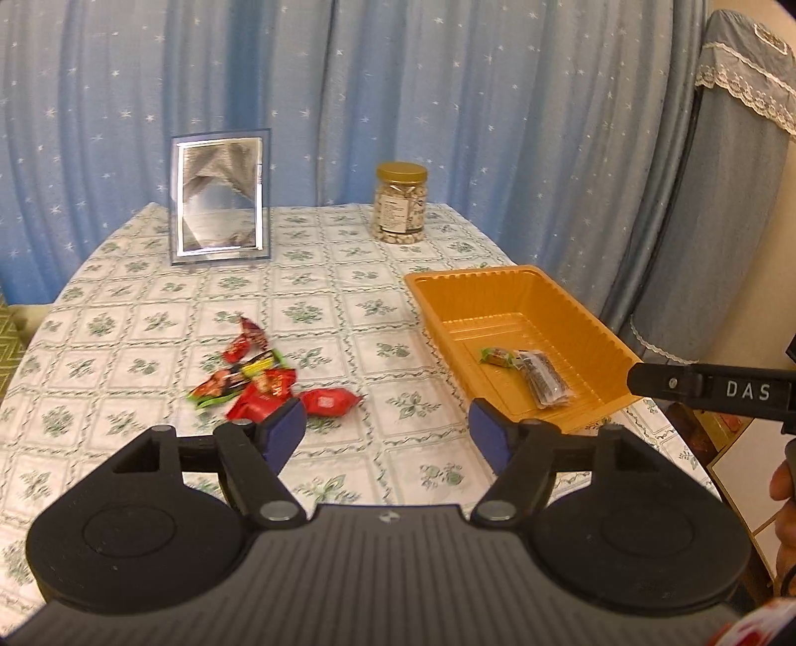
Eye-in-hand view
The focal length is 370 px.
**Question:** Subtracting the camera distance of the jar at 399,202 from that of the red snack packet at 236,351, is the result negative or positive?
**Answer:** Negative

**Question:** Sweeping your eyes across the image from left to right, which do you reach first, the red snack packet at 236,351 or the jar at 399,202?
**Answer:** The red snack packet

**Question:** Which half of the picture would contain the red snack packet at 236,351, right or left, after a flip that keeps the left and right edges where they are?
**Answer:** Left

